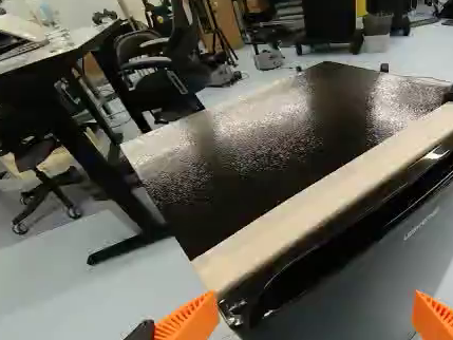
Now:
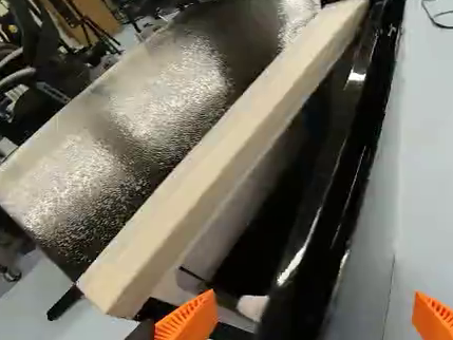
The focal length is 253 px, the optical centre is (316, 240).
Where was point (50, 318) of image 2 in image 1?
[89, 262]
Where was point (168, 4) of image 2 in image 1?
[289, 40]
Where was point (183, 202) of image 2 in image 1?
[296, 227]
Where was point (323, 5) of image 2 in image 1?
[445, 102]
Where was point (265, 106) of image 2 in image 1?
[382, 171]
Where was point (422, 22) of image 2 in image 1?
out of view
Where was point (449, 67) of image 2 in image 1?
out of view
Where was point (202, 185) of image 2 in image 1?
[315, 219]
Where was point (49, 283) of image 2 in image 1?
[101, 231]
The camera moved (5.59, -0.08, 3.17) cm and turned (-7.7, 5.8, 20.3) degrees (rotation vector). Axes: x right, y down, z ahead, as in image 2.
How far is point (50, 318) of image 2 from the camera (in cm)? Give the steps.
Same point in image 1: (89, 262)
Lens distortion: too large to triangulate
Estimated depth ≈ 123.9 cm
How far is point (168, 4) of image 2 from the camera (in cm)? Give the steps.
Same point in image 1: (289, 40)
Lens distortion: too large to triangulate
Estimated depth ≈ 349.9 cm
